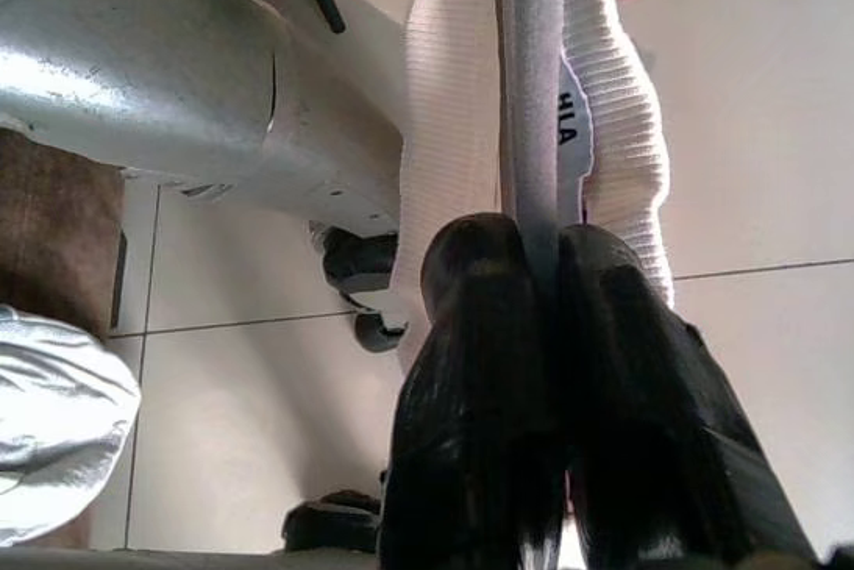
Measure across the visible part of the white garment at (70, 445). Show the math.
Physical span ≈ 19.8 cm
Opposite edges: (70, 327), (70, 520)
Span in pixels = 520 - 327 = 193 px
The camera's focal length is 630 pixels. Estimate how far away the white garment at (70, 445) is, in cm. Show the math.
Depth = focal length × physical span / span in pixels = 630 × 19.8 / 193 = 64.6 cm
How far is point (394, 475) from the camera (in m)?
0.073
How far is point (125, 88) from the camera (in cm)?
24.0
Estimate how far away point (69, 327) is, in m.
0.669
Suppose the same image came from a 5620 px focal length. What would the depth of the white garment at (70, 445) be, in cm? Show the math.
Depth = focal length × physical span / span in pixels = 5620 × 19.8 / 193 = 576.6 cm
